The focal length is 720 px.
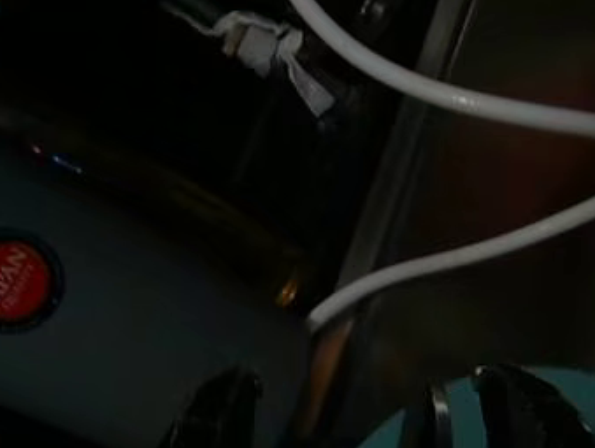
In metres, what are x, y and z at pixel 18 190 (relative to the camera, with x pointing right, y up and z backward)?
(-0.135, 0.016, -0.353)

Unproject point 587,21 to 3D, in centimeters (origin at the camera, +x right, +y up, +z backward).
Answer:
(22.4, 15.5, -55.5)

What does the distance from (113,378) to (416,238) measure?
0.672 ft

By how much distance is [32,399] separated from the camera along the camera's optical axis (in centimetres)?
35.8

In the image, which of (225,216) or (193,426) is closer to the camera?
(193,426)

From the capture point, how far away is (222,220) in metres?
0.457

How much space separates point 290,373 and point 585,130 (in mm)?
198

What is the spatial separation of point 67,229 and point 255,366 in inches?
4.73

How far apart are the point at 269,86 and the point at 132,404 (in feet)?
0.949

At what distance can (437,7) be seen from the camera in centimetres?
54.5

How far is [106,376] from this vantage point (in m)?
0.355

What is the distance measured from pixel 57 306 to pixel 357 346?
0.175 m

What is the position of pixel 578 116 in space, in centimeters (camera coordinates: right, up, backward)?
(12.6, 4.8, -32.0)

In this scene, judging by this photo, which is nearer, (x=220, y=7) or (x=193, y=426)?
(x=193, y=426)

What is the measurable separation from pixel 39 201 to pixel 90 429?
120 mm

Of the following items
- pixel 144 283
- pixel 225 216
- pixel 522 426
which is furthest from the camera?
pixel 225 216

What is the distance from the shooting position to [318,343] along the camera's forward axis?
43.2 centimetres

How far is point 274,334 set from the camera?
1.311 feet

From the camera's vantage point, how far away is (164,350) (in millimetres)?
363

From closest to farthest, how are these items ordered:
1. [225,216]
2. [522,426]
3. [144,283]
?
[522,426] < [144,283] < [225,216]

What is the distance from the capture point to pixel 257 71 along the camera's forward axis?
0.523 meters

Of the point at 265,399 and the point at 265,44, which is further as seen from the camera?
the point at 265,44

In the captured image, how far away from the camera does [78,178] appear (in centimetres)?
41.9
